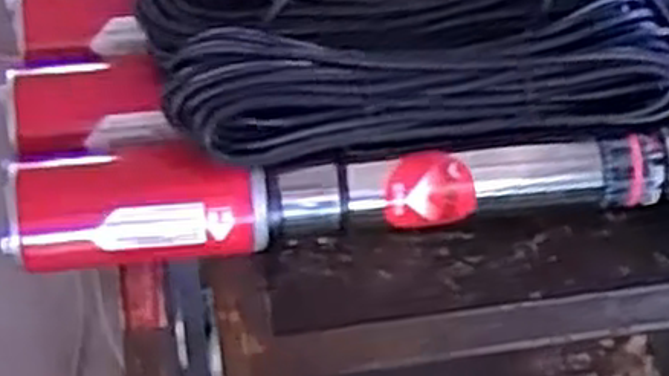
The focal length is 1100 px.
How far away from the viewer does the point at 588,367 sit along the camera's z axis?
745mm

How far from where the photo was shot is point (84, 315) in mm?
1623

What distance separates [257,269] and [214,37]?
16.4 cm

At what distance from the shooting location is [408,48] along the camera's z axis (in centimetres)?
75.0

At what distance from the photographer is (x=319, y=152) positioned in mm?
728

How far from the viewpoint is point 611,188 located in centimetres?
76.8

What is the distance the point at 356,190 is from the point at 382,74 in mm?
82

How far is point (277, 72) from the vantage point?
2.320 ft

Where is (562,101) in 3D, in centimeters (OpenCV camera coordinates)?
(15.7, -5.9, 76.0)

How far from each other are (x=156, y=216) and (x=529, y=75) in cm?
26.7

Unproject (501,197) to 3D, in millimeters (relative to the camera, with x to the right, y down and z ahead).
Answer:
(117, 7, 770)

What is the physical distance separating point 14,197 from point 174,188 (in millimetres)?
106

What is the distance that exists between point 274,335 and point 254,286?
0.125 ft

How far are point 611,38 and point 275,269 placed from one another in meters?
0.28

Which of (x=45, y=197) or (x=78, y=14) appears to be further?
(x=78, y=14)

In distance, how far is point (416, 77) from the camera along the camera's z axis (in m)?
0.73

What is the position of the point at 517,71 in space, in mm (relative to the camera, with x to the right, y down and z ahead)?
(123, -79, 744)

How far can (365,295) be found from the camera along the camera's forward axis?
0.77m

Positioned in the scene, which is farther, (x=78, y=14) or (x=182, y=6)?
(x=78, y=14)

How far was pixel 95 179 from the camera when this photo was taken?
721 mm
